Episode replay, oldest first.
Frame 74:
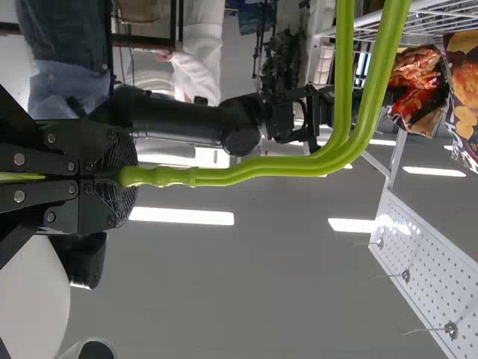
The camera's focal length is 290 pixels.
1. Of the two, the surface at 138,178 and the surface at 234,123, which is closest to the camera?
It's the surface at 138,178.
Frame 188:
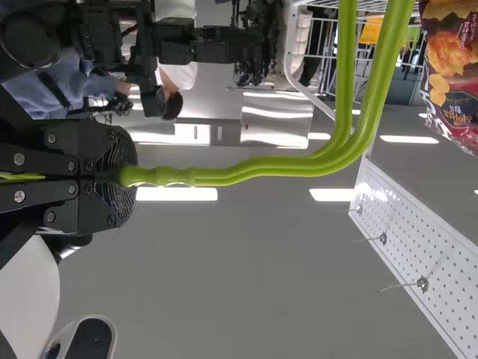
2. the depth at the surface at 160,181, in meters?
It's 0.160m away.
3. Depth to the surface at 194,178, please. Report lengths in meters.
It's 0.163m away.
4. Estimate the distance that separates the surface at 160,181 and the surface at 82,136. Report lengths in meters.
Roughly 0.044m in a straight line.
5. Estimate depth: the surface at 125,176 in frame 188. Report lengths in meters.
It's 0.161m away.
